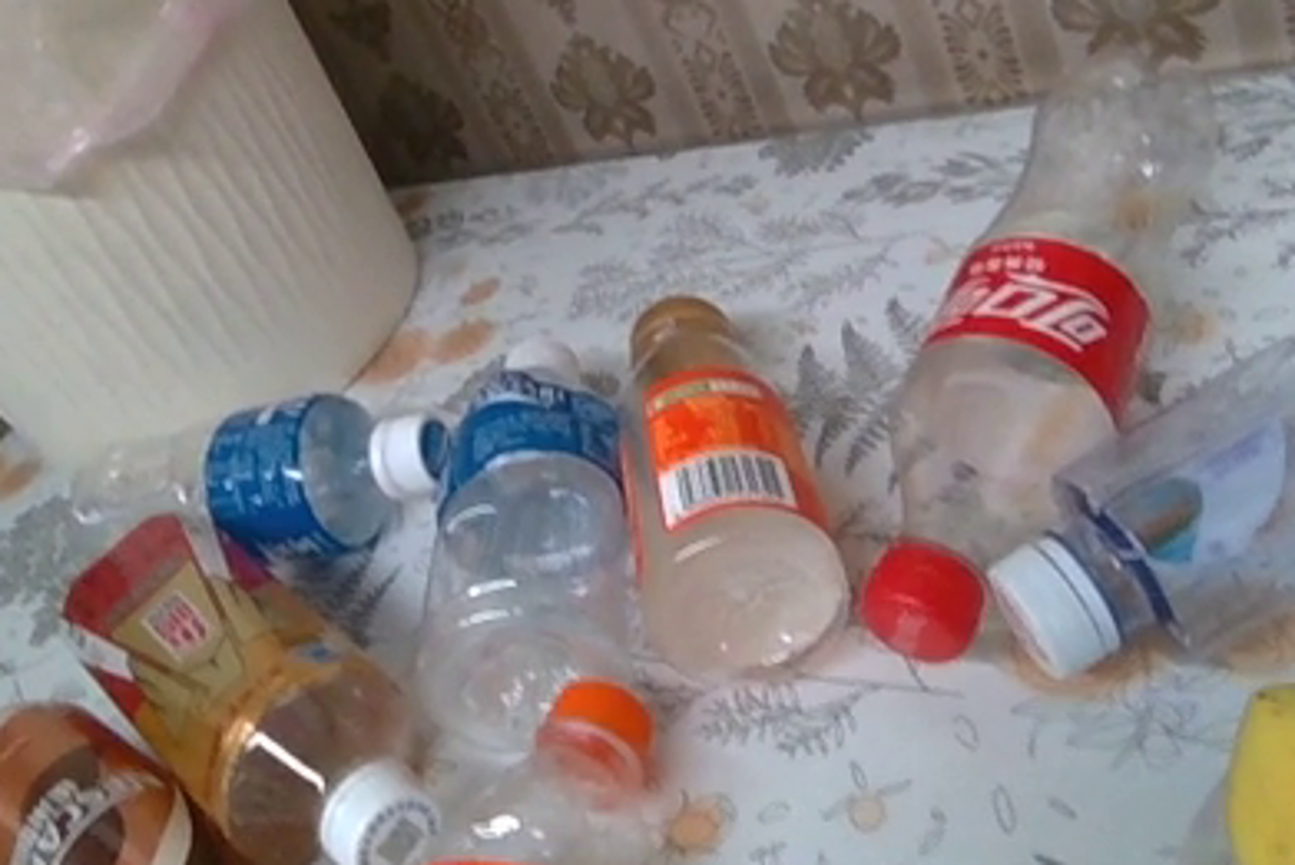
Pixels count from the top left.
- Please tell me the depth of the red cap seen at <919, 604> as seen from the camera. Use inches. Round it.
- 13in
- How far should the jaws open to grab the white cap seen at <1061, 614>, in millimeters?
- 23mm
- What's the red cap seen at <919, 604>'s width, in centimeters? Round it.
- 3cm
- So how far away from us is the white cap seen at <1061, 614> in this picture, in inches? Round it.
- 12in
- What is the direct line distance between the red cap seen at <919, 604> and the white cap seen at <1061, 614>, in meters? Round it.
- 0.03m
